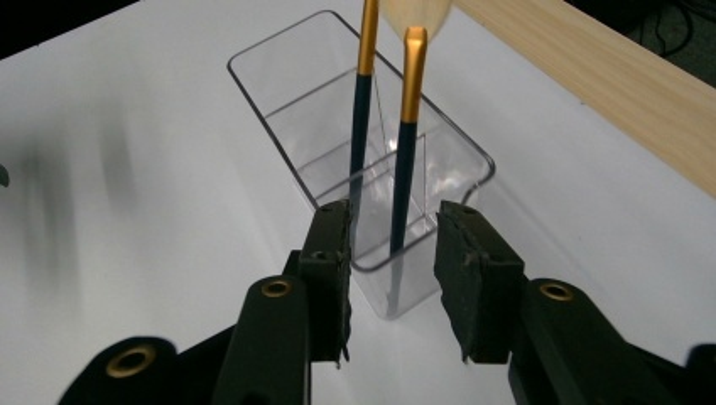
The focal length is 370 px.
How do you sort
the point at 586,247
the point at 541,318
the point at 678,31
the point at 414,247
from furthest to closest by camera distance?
the point at 678,31 > the point at 586,247 > the point at 414,247 > the point at 541,318

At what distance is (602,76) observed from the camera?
314 mm

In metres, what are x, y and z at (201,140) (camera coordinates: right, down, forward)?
(-0.128, -0.052, 0.302)

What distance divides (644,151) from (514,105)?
8.9 cm

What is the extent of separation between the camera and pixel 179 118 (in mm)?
320

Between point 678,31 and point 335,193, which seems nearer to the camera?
point 335,193

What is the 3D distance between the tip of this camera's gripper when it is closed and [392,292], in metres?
0.067

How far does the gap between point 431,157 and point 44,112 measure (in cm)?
39.2

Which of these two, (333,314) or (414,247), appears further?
(414,247)

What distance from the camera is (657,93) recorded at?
29.7 centimetres

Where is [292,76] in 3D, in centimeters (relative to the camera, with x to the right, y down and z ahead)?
(-3.5, -7.0, 20.3)

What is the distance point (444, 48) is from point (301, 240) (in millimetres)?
208

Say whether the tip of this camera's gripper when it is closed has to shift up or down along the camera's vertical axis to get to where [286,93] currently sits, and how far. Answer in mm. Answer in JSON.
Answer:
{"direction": "up", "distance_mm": 71}

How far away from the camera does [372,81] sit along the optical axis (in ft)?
0.594

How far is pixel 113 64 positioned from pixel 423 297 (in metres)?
0.385

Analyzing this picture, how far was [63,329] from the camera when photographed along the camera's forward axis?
24.0 centimetres

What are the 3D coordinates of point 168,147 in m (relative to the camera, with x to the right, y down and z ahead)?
(-0.157, -0.047, 0.305)

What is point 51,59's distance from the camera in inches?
15.63

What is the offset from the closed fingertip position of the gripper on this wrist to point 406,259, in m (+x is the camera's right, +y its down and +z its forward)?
(0.010, 0.013, 0.030)

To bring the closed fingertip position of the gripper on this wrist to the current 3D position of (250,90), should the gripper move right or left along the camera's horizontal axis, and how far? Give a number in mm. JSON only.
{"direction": "left", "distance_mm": 65}

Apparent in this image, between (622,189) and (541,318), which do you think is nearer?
(541,318)

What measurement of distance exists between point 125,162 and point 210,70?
11.5 cm

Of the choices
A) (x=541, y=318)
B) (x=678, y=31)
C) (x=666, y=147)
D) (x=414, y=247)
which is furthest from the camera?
(x=678, y=31)

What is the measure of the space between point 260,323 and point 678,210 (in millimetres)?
259

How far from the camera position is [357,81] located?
17.2 centimetres

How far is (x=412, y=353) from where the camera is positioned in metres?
0.198

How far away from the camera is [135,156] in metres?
0.307
